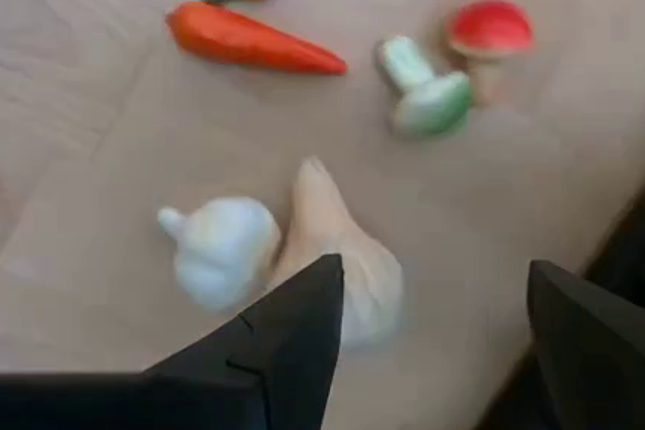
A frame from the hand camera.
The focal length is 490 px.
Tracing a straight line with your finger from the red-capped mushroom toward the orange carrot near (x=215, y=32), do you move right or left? left
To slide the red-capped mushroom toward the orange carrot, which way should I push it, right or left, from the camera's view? left
